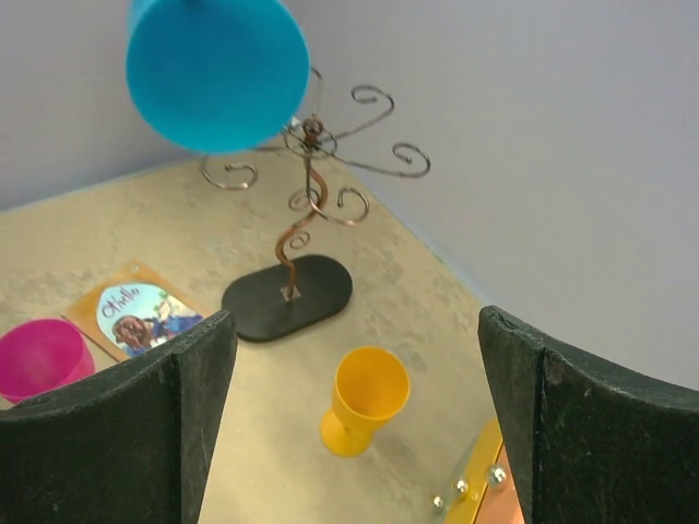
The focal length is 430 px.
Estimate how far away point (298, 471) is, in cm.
55.0
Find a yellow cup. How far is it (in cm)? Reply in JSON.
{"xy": [372, 382], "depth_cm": 52.7}
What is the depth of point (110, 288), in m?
0.644
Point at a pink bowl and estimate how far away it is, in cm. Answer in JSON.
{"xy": [45, 354], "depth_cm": 45.8}
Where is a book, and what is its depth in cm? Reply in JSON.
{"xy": [134, 311], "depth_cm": 62.9}
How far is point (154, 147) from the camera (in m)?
0.836
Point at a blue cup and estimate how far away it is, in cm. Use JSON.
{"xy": [220, 68], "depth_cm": 19.4}
